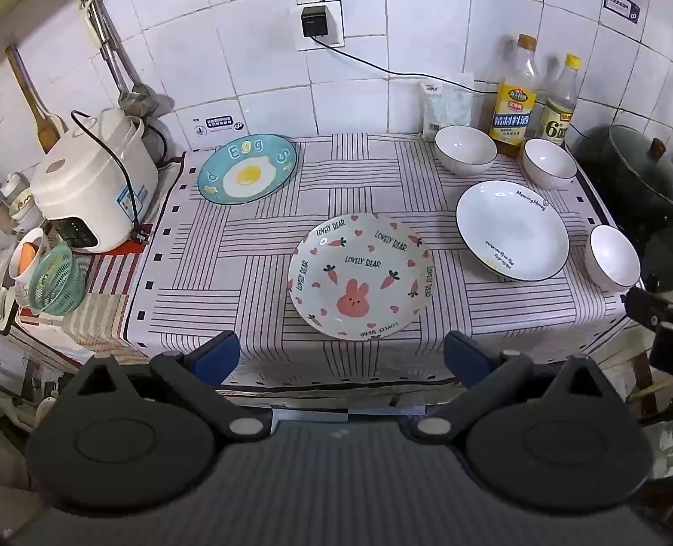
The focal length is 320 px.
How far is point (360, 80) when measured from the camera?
50.7 centimetres

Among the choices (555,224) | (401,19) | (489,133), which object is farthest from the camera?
(489,133)

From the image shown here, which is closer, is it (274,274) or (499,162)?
(274,274)

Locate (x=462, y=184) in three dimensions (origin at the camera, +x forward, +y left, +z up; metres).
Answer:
(0.518, -0.223, 0.155)

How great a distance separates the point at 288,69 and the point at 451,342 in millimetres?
547

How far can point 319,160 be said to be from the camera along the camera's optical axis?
574 mm

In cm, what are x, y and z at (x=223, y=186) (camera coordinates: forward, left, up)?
(56.1, 21.3, 16.3)

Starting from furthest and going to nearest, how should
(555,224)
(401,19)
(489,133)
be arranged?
(489,133), (555,224), (401,19)

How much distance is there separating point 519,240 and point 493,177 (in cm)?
14.4

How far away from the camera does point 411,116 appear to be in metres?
0.575

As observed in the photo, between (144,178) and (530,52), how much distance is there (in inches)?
29.16

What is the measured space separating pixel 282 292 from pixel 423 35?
487 millimetres

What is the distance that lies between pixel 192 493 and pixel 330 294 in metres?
0.395

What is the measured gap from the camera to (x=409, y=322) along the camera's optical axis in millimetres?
403

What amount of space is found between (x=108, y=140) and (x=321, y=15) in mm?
390

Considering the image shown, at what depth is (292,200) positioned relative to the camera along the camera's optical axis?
20.77 inches

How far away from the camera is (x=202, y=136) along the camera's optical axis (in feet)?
1.952

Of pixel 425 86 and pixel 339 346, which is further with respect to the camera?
pixel 425 86

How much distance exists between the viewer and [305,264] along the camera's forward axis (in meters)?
0.457

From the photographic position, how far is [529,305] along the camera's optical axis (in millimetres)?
396

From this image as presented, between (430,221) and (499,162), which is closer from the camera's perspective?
(430,221)

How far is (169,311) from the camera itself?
44.1cm

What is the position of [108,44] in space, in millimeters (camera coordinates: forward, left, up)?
(344, 413, 405)
